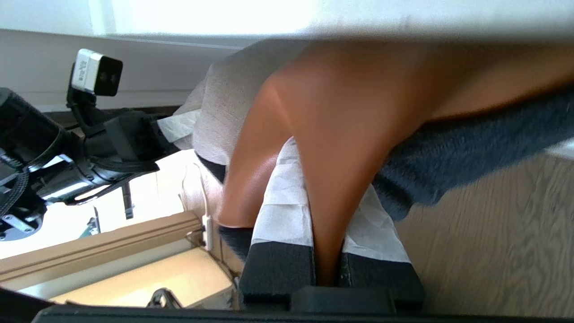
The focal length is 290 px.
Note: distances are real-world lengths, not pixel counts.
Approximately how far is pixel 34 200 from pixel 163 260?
1.298m

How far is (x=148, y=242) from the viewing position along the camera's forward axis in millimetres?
1436

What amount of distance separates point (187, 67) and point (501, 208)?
62.6 centimetres

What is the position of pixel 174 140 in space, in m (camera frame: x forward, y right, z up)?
(0.321, -0.127, 0.024)

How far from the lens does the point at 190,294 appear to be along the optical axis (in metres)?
1.335

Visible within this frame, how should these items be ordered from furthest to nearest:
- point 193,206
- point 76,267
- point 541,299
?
1. point 193,206
2. point 76,267
3. point 541,299

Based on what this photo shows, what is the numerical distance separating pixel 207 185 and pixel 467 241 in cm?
123.1

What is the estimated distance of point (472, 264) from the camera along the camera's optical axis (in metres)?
0.540

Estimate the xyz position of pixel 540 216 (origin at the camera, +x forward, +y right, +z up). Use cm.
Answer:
(45.1, 39.6, -8.7)

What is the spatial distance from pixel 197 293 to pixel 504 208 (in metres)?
1.284

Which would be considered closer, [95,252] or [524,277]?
[524,277]

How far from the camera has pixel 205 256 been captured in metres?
1.555

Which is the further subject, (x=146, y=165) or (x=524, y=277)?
(x=524, y=277)

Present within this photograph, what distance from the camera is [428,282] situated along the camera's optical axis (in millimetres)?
618

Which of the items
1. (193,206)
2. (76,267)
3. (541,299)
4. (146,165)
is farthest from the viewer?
(193,206)

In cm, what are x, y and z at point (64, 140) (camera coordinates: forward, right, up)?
(32.6, -25.5, 2.5)

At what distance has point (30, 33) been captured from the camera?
0.408 m

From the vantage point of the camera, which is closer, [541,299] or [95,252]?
[541,299]

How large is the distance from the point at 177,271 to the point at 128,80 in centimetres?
119.9

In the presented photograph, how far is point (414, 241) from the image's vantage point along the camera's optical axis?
0.626 meters

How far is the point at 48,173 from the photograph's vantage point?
0.334 m

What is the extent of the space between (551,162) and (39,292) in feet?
5.672

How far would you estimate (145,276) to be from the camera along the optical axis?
1400 millimetres
